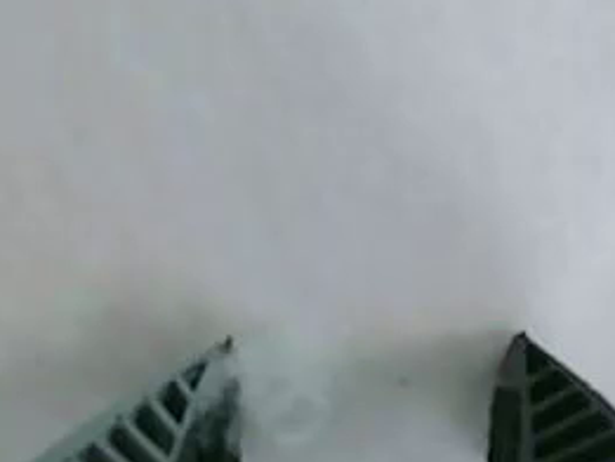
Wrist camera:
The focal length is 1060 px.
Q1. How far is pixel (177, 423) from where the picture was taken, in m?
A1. Around 0.123 m.

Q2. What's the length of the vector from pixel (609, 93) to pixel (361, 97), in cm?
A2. Around 3.5 cm.

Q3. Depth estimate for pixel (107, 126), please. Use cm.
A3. Around 15.2 cm.

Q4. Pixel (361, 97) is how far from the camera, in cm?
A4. Around 15.2 cm.

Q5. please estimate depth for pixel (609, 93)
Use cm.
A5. Around 15.2 cm.

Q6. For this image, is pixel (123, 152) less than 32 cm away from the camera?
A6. Yes.

